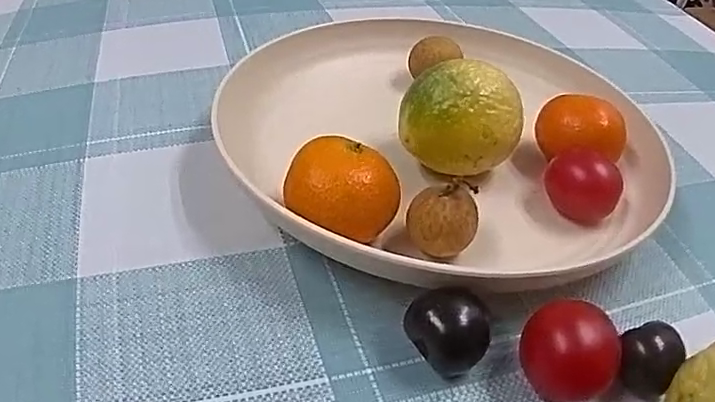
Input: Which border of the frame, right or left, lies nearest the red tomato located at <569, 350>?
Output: right
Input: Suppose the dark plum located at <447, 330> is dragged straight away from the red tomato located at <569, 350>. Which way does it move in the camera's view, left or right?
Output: left
